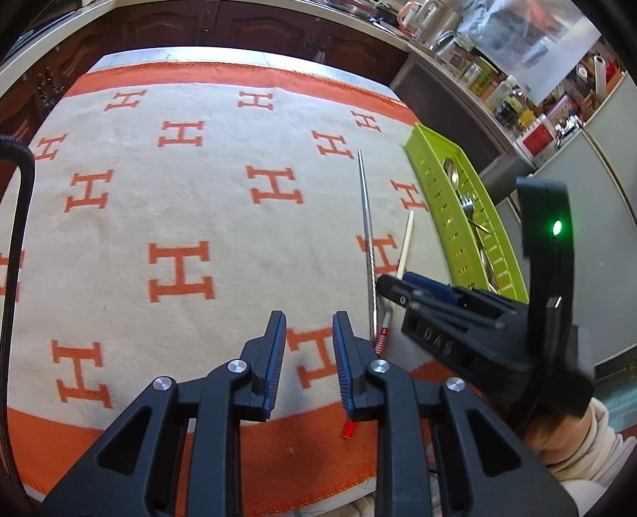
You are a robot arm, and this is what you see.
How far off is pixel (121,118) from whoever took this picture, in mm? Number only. 183
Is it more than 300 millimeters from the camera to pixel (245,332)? no
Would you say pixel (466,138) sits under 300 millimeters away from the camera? no
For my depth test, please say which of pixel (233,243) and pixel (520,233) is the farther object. pixel (520,233)
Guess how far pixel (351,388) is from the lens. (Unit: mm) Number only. 72
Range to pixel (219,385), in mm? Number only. 68
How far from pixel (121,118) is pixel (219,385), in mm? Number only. 296
